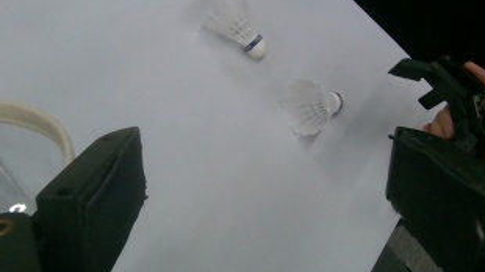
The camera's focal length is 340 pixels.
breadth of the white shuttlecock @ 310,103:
6 cm
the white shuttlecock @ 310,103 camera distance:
42 cm
